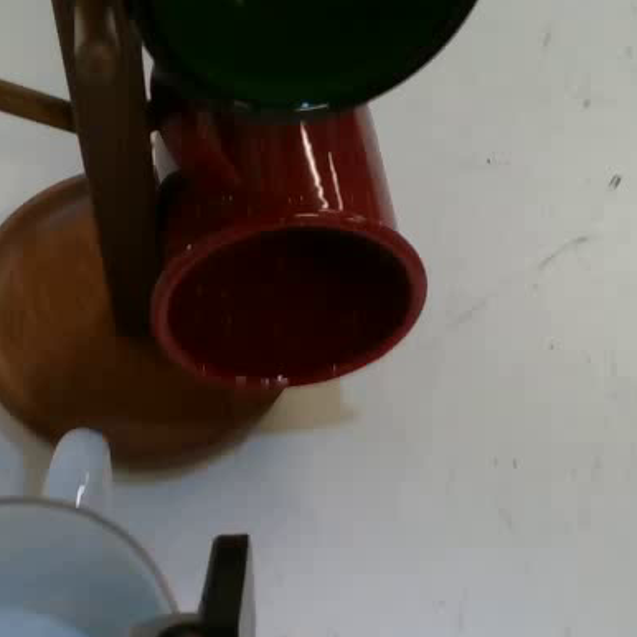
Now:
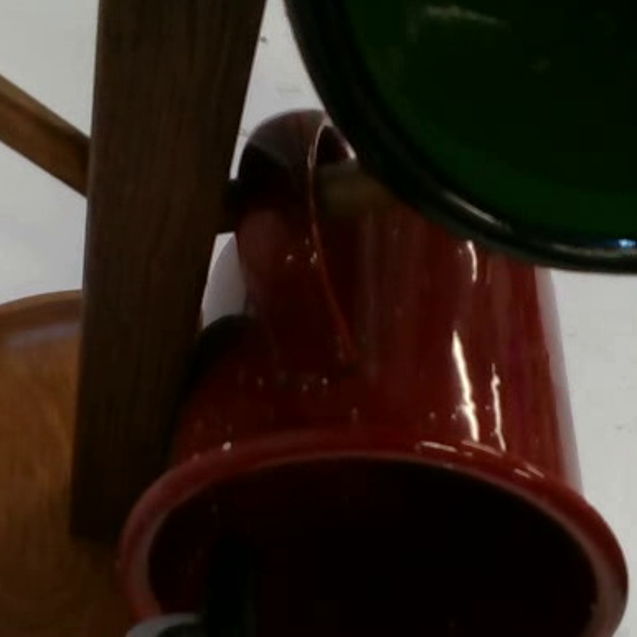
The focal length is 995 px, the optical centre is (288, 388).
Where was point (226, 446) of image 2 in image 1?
[188, 247]
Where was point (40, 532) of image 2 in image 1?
[100, 338]
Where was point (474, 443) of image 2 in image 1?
[324, 209]
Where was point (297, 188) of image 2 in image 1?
[183, 98]
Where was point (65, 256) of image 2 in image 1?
[51, 155]
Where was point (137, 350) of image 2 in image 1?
[126, 209]
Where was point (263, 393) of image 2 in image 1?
[200, 213]
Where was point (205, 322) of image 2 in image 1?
[158, 181]
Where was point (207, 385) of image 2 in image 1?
[170, 217]
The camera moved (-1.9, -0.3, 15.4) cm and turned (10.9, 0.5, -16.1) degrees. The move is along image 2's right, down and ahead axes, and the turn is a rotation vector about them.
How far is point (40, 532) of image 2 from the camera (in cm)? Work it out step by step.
In image 1: (100, 338)
Lens distortion: small
Corrected for the turn = (100, 338) rotated by (-10.9, -0.5, 16.1) degrees = (85, 474)
Disparity in y = 474 - 532 = -58 px
Pixels from centre = 474 - 388 = 86 px
Depth = (focal length * move down - pixels from centre * move ahead) / disparity = (995 * (-0.3) - 86 * 15.4) / (-58) = (-298.5 - 1324.4) / (-58) = -1622.9 / (-58) = 28.0 cm
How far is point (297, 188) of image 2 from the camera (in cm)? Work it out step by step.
In image 1: (183, 98)
Lens distortion: small
Corrected for the turn = (183, 98) rotated by (-10.9, -0.5, 16.1) degrees = (234, 274)
Disparity in y = 274 - 188 = 86 px
Pixels from centre = 274 - 388 = -114 px
Depth = (focal length * move down - pixels from centre * move ahead) / disparity = (995 * (-0.3) - (-114) * 15.4) / 86 = (-298.5 - (-1755.6)) / 86 = 1457.1 / 86 = 16.9 cm
